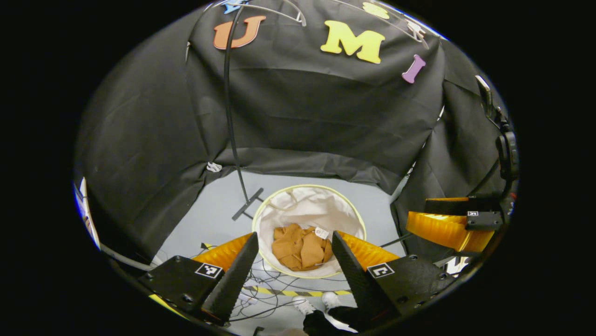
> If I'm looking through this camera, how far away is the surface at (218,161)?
105.5 cm
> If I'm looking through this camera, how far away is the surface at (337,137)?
94.2 cm
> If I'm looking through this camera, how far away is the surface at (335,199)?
50.5 cm
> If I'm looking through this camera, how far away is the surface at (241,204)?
93.3 cm
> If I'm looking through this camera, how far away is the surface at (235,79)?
61.3 cm
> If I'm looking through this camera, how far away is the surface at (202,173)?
101.3 cm
